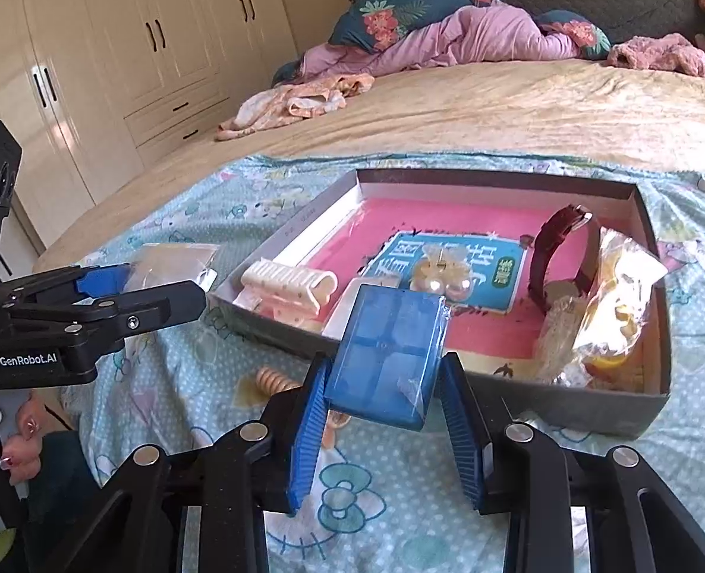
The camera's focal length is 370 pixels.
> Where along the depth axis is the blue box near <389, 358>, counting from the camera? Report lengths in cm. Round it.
11 centimetres
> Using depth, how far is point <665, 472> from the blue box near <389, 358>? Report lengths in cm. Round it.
16 centimetres
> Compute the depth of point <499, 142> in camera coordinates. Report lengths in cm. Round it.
47 centimetres
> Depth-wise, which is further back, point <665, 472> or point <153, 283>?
point <153, 283>
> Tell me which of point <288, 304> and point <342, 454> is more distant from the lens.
point <288, 304>
